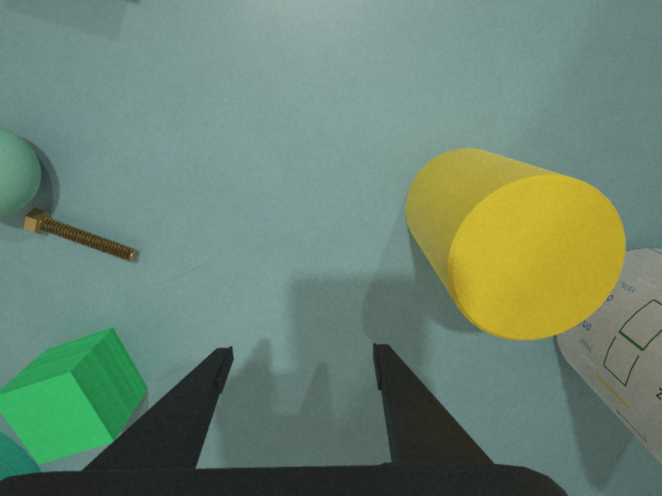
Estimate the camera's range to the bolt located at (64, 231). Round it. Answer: ~7 inches
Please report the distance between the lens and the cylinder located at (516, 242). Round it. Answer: ~4 inches
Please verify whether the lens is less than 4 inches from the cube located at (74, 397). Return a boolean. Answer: false
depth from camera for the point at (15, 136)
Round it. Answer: ~6 inches
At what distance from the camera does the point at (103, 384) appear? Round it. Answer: ~7 inches
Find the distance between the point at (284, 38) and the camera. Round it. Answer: ~6 inches
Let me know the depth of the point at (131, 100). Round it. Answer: ~7 inches
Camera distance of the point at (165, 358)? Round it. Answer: ~8 inches
